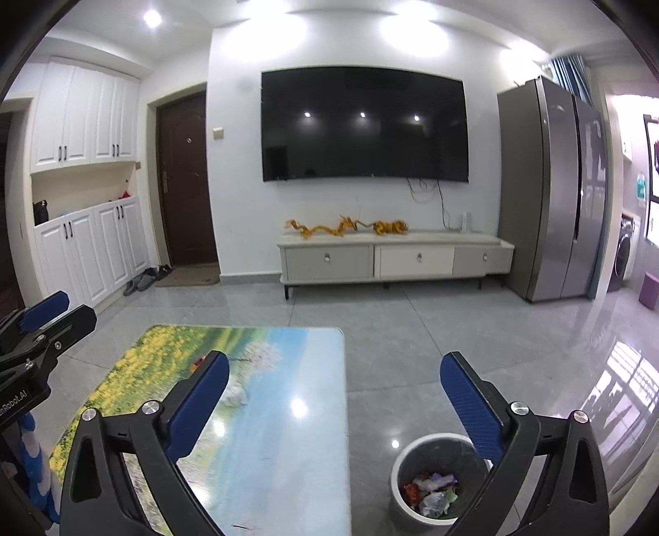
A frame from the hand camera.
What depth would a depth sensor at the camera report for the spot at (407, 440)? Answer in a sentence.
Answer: By my estimate, the spot at (407, 440) is 2.4 feet from the camera.
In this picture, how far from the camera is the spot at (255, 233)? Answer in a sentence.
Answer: Measured from the camera, the spot at (255, 233) is 6.4 feet away.
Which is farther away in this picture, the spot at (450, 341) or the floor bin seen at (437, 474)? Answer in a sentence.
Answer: For the spot at (450, 341) versus the floor bin seen at (437, 474), the deeper object is the spot at (450, 341).
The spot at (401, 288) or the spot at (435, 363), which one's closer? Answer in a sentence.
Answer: For the spot at (435, 363) versus the spot at (401, 288), closer to the camera is the spot at (435, 363).
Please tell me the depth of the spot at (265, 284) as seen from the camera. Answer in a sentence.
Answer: Relative to the camera, the spot at (265, 284) sits at a depth of 6.8 feet.
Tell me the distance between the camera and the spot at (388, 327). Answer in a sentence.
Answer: Seen from the camera, the spot at (388, 327) lies at a depth of 4.7 feet.
